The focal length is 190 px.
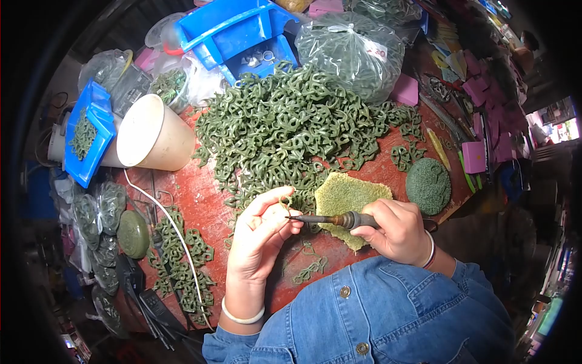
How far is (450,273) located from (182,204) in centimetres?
51.1

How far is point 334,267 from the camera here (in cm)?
29.3

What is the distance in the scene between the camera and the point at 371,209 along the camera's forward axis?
8.56 inches

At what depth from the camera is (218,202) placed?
0.302 meters

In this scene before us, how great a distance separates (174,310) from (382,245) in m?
0.444

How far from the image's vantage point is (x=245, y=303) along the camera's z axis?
0.229m

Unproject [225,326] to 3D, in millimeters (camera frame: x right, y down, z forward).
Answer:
(-124, 228, 234)

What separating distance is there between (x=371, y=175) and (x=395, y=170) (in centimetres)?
5.2

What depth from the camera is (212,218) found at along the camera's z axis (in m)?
0.301

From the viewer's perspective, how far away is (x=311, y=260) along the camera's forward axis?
0.295 meters

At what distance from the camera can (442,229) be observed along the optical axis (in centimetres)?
99.2

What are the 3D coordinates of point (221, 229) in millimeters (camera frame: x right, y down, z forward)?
(-137, 68, 299)

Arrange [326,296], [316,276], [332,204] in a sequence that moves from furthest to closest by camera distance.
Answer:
[316,276], [332,204], [326,296]

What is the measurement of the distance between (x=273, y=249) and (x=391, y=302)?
17.5cm

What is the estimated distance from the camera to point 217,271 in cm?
29.3

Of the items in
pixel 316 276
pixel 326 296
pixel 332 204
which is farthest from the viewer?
pixel 316 276

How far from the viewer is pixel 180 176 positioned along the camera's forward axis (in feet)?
0.999

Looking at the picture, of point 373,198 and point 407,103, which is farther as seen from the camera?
point 407,103

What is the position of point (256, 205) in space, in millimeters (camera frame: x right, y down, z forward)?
(-58, 19, 241)

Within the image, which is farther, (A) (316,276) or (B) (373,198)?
(A) (316,276)

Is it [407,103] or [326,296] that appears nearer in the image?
[326,296]

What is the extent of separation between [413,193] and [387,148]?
0.093 meters

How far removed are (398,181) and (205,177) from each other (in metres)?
0.346
